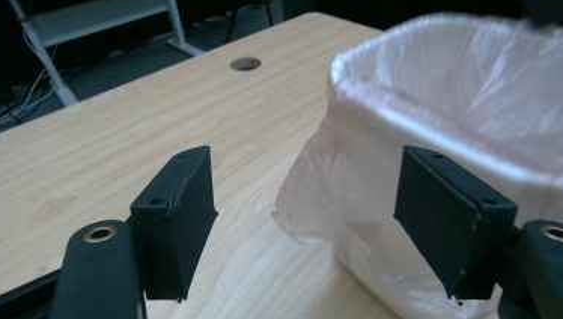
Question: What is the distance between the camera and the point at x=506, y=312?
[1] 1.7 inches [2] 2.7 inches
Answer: [2]

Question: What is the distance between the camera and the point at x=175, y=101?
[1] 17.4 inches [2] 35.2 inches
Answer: [1]

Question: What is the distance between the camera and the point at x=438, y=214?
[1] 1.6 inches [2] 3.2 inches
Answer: [2]

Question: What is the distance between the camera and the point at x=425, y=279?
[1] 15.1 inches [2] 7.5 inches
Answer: [2]

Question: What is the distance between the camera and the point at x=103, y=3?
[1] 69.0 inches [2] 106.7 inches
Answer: [1]

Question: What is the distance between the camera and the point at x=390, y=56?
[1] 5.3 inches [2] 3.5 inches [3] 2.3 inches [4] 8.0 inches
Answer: [4]

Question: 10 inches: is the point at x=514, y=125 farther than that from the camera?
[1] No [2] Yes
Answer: [1]

